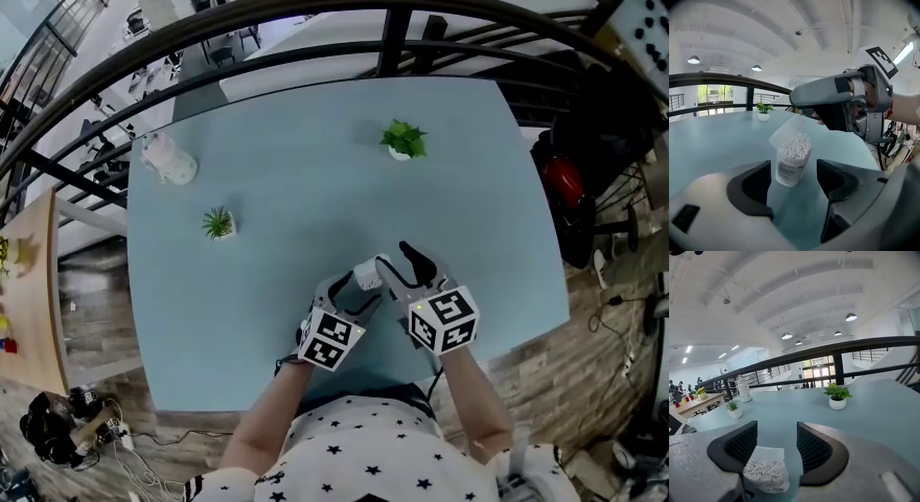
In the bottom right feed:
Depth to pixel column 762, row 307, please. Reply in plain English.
In camera coordinates, pixel column 762, row 307 has a depth of 120.7 inches.

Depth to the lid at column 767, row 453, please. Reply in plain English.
In camera coordinates, the lid at column 767, row 453 has a depth of 6.2 inches.

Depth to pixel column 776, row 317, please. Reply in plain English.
In camera coordinates, pixel column 776, row 317 has a depth of 153.9 inches.

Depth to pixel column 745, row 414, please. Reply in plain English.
In camera coordinates, pixel column 745, row 414 has a depth of 14.0 inches.

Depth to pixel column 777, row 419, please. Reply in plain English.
In camera coordinates, pixel column 777, row 419 has a depth of 11.9 inches.

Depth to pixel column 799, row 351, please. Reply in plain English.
In camera coordinates, pixel column 799, row 351 has a depth of 25.6 inches.

